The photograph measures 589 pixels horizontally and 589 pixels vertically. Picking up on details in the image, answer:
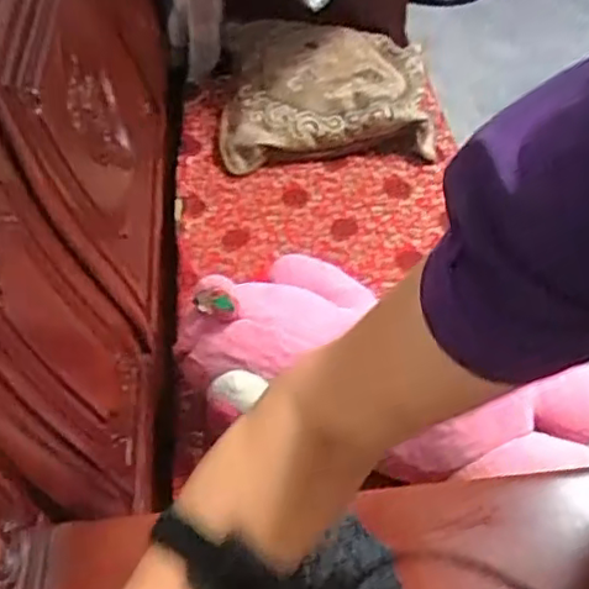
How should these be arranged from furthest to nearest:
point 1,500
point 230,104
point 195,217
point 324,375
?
1. point 230,104
2. point 195,217
3. point 1,500
4. point 324,375

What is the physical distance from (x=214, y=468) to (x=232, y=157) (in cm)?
108.2

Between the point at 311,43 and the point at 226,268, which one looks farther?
the point at 311,43

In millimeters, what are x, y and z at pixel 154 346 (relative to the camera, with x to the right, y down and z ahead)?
(-196, 73, 1033)

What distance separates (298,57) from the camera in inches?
56.92

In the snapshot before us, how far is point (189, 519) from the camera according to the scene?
1.191 feet

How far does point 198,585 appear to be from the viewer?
1.123 ft

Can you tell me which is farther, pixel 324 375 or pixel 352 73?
pixel 352 73

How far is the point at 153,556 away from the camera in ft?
1.152

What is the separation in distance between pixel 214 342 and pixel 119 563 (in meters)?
0.306

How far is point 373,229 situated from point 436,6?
1.486 metres

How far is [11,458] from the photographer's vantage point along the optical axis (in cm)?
62.8

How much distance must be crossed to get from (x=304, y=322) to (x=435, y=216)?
446 mm

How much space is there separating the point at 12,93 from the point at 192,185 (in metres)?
0.646

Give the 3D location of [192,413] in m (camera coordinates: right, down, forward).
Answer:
(-0.141, 0.164, 1.011)

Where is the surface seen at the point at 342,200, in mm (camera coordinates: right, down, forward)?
(85, -164, 1306)

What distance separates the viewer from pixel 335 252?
1225 mm

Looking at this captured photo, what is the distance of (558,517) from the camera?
65.9cm

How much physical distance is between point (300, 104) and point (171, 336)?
505 mm

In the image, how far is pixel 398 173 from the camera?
135.0cm

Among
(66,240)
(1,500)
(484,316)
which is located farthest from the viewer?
(66,240)

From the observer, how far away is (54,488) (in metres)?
0.695

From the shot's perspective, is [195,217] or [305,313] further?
[195,217]
